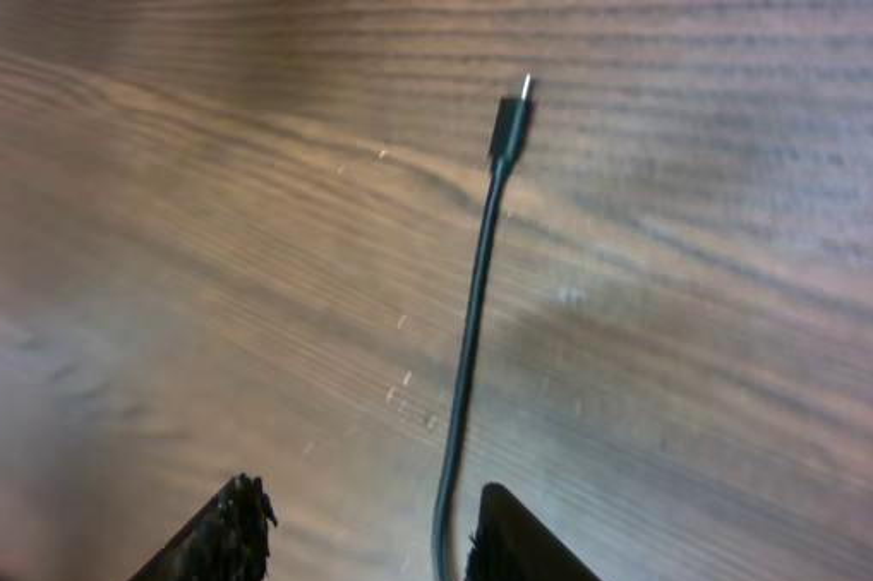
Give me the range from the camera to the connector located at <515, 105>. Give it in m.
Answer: The depth is 0.185 meters.
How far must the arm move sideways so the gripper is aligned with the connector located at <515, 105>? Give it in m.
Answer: Roughly 0.044 meters right for the connector located at <515, 105>.
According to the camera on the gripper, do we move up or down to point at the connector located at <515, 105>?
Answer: Should be up.
